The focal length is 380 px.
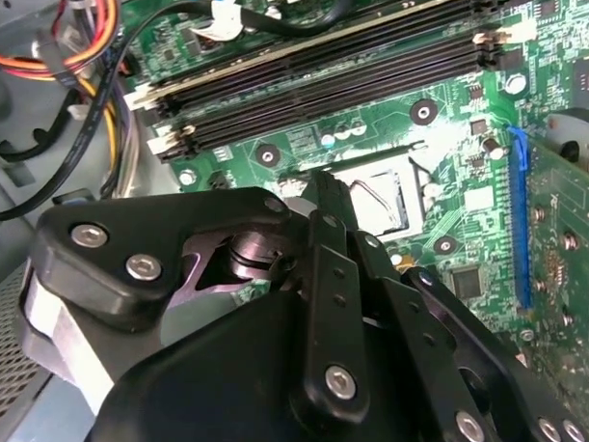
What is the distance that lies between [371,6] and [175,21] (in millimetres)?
82

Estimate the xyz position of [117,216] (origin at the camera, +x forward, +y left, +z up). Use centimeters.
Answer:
(8.1, 3.7, 0.1)

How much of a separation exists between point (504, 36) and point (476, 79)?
0.082 feet

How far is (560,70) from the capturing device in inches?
6.24

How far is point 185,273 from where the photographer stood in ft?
0.315

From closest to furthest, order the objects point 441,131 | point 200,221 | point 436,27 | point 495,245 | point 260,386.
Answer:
point 260,386, point 200,221, point 436,27, point 441,131, point 495,245

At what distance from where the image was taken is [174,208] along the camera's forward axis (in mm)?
92

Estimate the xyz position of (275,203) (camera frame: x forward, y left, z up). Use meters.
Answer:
(0.115, 0.006, 0.005)

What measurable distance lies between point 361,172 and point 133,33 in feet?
0.374

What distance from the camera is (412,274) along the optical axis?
0.396 ft

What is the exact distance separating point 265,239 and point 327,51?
0.297 ft

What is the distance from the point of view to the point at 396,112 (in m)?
0.173

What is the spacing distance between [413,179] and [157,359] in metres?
0.154

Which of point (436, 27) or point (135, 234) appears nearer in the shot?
point (135, 234)

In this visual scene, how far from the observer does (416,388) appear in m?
0.072

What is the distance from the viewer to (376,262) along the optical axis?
0.116 meters

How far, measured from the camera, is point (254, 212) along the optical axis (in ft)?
0.349

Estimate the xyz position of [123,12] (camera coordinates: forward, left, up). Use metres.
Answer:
(0.161, 0.073, 0.089)

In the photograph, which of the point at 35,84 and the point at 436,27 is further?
the point at 35,84

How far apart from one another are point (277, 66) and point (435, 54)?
0.066m

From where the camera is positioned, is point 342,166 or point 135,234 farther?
point 342,166

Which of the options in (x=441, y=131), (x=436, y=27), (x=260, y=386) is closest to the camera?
(x=260, y=386)

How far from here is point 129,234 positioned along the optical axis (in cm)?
7.8
